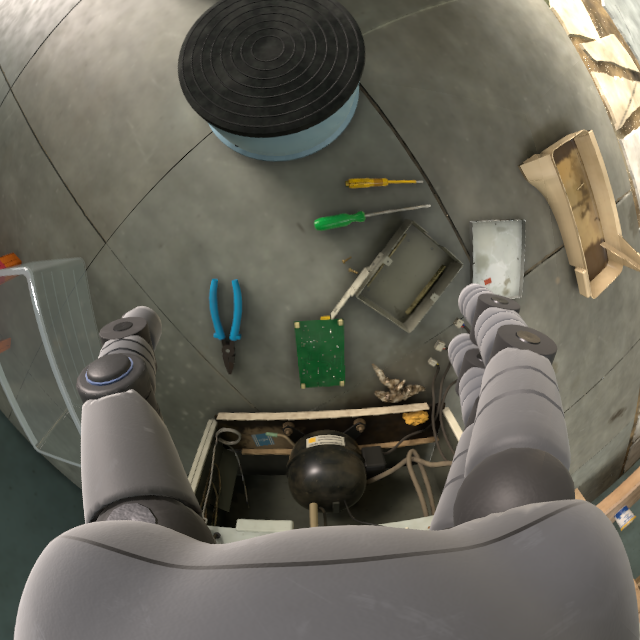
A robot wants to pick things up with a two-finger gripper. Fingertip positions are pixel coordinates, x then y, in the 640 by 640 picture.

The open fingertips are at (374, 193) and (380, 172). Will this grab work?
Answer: Yes

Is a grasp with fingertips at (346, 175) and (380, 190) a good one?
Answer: No

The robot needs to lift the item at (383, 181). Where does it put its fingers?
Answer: [[385, 172], [385, 193]]

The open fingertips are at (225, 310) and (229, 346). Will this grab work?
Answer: No

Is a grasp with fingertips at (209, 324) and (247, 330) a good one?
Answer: Yes

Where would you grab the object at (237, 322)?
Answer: [[209, 326], [246, 330]]

